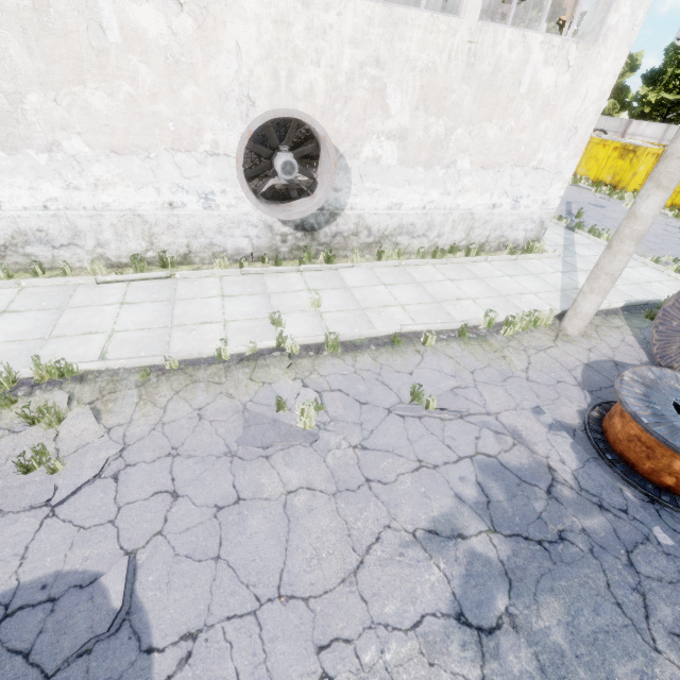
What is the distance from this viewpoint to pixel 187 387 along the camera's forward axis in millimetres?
5438

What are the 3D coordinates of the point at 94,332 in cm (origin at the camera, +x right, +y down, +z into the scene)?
(-456, -15, 630)

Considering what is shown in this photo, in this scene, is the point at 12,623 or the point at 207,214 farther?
the point at 207,214

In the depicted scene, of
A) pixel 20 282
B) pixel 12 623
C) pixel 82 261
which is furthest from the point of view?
pixel 82 261

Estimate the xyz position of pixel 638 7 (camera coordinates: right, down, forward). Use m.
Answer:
(7.21, -8.03, 8.23)

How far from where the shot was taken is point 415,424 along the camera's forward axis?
5266 mm

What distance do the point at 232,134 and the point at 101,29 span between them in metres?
2.49

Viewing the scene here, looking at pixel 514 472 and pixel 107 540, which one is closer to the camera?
pixel 107 540

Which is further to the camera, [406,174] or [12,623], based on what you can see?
[406,174]

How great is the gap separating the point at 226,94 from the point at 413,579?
28.7ft

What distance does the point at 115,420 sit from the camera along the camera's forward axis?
4824mm

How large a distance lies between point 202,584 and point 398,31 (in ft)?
32.8

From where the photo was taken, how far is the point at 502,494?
446cm

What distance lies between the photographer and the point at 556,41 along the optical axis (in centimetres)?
814

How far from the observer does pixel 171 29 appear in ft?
20.0

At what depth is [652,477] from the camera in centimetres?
471

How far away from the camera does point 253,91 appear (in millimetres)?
6988

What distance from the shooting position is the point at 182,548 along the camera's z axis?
3.63 meters

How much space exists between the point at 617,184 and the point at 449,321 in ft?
74.8

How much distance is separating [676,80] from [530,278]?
3079 cm

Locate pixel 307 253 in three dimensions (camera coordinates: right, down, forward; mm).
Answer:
(-890, -2378, 9336)

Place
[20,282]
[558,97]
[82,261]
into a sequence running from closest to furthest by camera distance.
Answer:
[20,282] < [82,261] < [558,97]

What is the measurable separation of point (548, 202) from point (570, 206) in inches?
347
